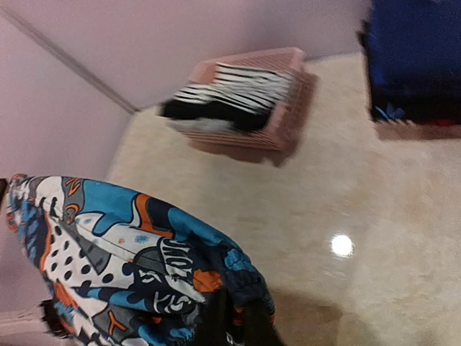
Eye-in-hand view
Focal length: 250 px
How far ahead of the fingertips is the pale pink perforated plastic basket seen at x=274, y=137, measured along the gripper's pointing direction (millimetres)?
339 mm along the approach axis.
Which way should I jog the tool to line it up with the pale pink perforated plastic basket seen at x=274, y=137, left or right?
The answer is right.
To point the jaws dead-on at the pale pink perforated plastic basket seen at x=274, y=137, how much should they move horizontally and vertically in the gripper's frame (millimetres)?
Move the gripper 74 mm to the right and 32 mm down.
